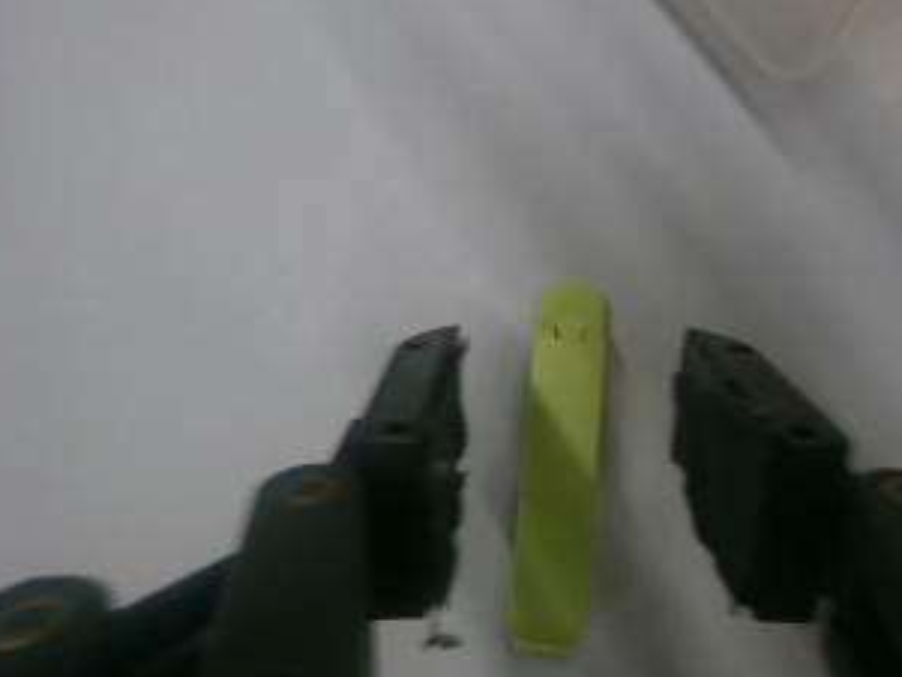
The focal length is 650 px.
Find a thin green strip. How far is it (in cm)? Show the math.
Location: (561, 471)
Edges: (545, 651), (573, 284)
Size in the image = sqrt((573 - 545)**2 + (651 - 284)**2) = 368 px
Physical size ~ 6.7 cm
Depth = focal length * physical size / size in the image = 650 * 6.7 / 368 = 11.8 cm
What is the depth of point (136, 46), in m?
0.149
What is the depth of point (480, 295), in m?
0.132
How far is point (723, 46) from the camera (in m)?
0.143
